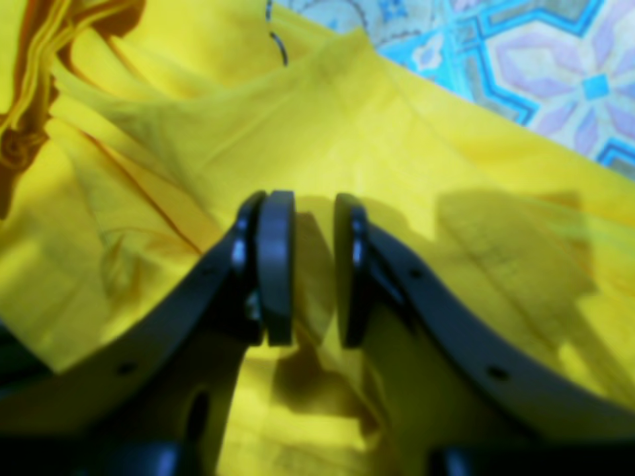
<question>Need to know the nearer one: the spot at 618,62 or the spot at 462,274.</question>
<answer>The spot at 462,274</answer>
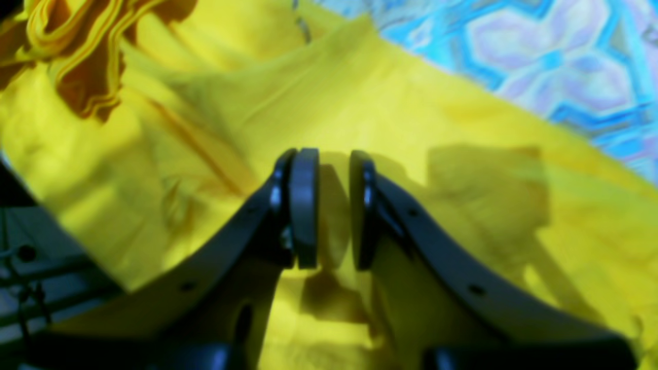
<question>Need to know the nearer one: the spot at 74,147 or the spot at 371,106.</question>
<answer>The spot at 371,106</answer>
